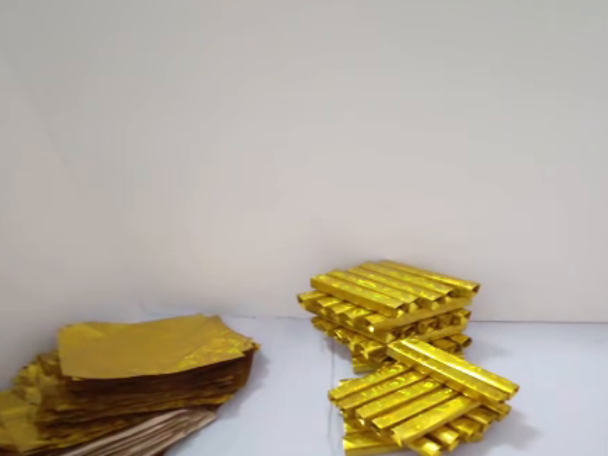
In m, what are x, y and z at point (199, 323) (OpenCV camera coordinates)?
(-0.136, 0.167, 0.586)

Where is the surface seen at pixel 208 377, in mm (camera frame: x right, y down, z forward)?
(-105, 213, 462)

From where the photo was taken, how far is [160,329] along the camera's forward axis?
0.55 metres

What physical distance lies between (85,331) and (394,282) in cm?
35.6

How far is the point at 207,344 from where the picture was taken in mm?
512

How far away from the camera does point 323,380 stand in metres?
0.47

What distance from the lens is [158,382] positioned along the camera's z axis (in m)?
0.44

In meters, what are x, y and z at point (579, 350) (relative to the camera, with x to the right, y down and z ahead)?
(0.335, 0.190, 0.454)

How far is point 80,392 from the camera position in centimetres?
43.3

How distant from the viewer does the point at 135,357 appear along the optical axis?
1.501ft

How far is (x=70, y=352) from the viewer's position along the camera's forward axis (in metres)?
0.47

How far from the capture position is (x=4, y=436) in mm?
385

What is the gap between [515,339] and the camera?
19.55 inches
